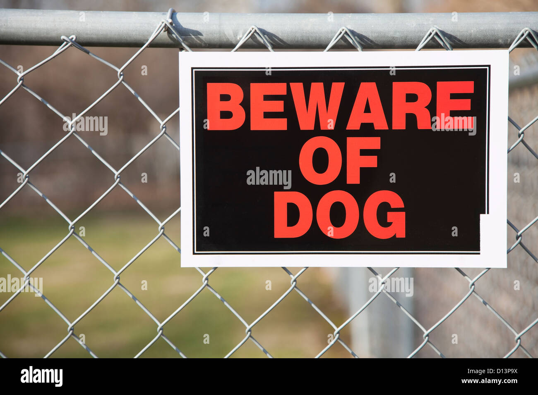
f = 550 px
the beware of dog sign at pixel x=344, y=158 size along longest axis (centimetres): 30
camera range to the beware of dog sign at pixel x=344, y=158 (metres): 0.51
